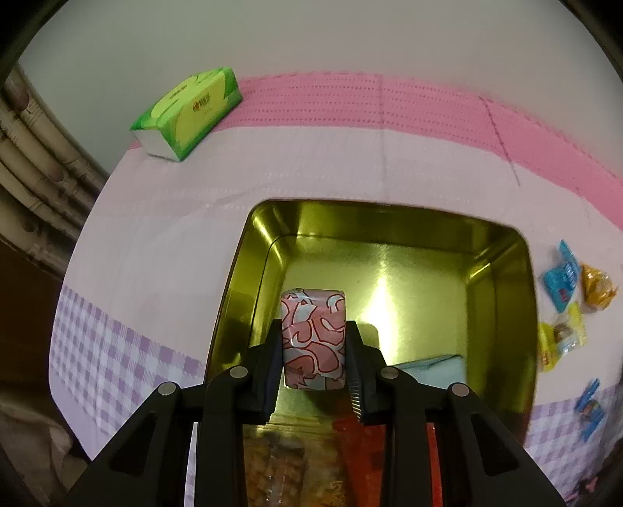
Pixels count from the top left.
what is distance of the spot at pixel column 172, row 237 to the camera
About 0.196 m.
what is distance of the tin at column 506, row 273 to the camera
About 0.123 m.
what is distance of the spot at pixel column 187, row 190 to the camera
About 0.217 m.
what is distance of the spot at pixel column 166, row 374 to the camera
About 0.149 m.
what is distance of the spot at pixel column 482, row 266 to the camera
About 0.147 m.
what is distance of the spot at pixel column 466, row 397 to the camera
About 0.061 m.
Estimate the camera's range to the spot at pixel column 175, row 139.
About 0.215 m.
